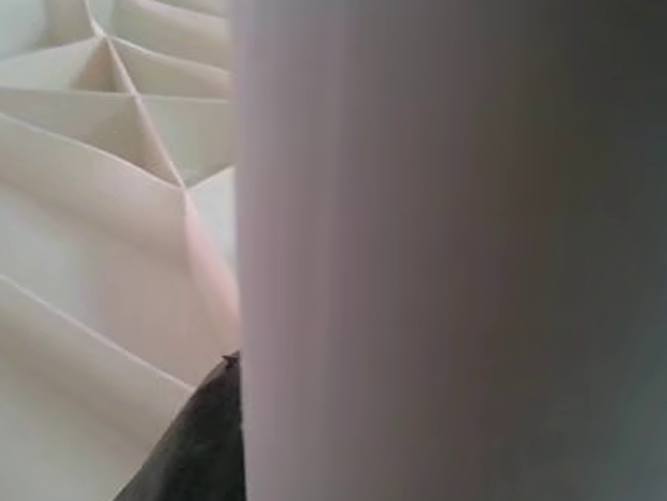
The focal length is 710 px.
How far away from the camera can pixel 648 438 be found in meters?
0.05

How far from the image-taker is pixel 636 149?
0.04m

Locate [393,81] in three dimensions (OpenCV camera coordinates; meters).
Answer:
(0.004, -0.012, 0.050)

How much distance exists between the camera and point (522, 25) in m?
0.04

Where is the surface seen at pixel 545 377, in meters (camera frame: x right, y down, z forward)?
(0.015, 0.009, 0.051)

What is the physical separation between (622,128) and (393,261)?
0.02m

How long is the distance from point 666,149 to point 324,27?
0.081 feet

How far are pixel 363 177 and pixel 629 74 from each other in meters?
0.02

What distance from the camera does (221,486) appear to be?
2.42 inches

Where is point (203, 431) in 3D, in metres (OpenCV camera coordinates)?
(-0.012, 0.017, 0.067)

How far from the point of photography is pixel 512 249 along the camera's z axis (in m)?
0.05

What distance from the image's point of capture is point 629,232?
46 mm

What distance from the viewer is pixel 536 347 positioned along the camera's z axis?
50mm

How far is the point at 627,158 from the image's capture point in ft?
0.15

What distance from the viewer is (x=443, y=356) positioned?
0.05 meters

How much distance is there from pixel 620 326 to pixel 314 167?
1.00 inches

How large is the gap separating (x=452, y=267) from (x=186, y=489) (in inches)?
1.22
